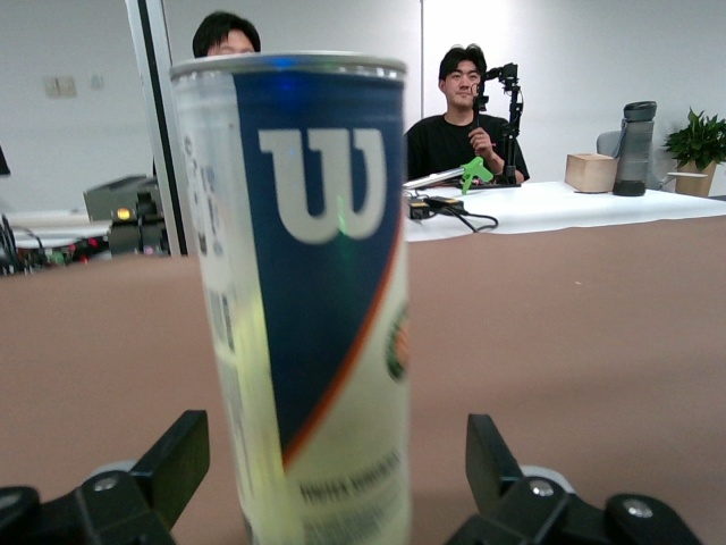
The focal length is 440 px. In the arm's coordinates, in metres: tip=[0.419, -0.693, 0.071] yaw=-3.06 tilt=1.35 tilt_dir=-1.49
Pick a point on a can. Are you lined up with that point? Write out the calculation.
Can: pixel (290, 136)
Where the gripper would land, going straight down: below the image
Offset right in the image ≈ -0.006 m
Offset up in the image ≈ -0.015 m (as if seen from straight overhead; perspective puts the point's pixel above the landing spot)
Image right, in the arm's axes = (cos(yaw), sin(yaw)) = (cos(-3.06), sin(-3.06)) = (-0.997, -0.082)
Image up, in the arm's axes = (-sin(yaw), cos(yaw)) = (0.082, -0.997)
Move = offset right · image right + offset up · image up = -0.006 · (-0.997, -0.082) + (-0.015) · (0.082, -0.997) = (0.005, 0.015) m
Goal = tip + move = (0.419, -0.693) + (0.005, 0.015) = (0.424, -0.678) m
Distance to move = √(0.005² + 0.015²) = 0.016 m
Lined up (within 0.02 m)? 0.016 < 0.02, so yes
